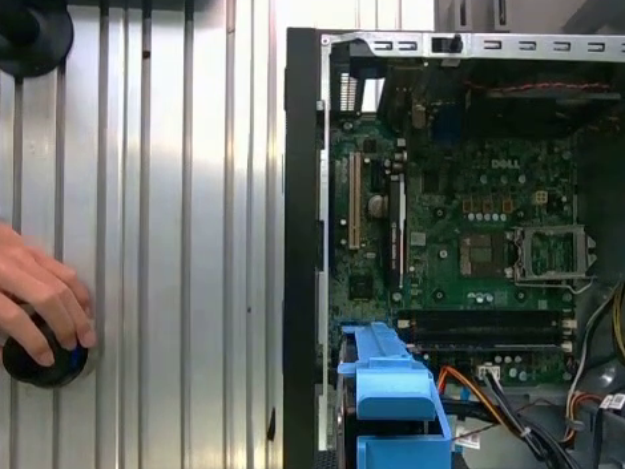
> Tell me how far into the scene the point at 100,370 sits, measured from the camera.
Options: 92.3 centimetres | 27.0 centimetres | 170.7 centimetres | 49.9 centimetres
49.9 centimetres
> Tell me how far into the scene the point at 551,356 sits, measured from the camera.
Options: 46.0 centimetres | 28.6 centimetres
46.0 centimetres
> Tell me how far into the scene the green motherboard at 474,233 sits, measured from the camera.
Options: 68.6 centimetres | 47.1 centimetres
47.1 centimetres
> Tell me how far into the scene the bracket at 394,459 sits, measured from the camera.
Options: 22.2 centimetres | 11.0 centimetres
11.0 centimetres
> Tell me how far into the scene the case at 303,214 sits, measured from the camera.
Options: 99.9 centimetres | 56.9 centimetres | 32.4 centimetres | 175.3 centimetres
32.4 centimetres
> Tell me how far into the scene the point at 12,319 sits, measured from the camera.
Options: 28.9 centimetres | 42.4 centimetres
42.4 centimetres
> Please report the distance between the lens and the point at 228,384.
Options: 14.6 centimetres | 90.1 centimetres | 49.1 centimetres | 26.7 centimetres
49.1 centimetres
